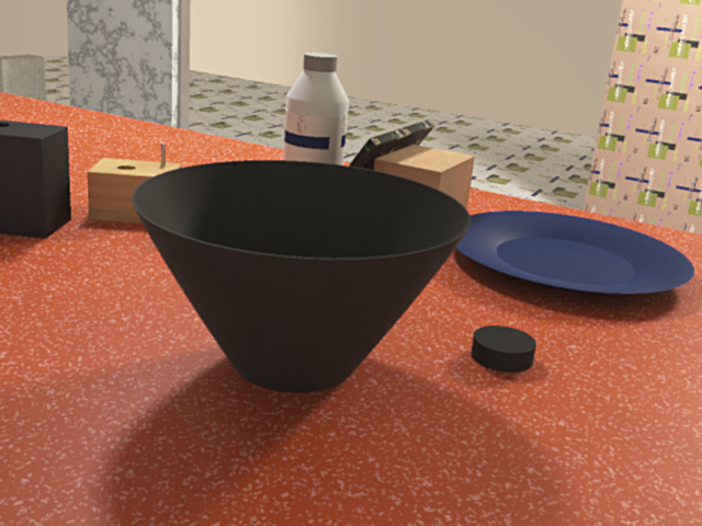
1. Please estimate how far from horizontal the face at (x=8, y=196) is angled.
roughly 90 degrees
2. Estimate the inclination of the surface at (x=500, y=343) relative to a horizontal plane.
roughly 0 degrees
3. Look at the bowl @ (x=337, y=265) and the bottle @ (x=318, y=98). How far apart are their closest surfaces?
roughly 9.5 inches
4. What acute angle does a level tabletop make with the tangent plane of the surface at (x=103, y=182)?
roughly 90 degrees
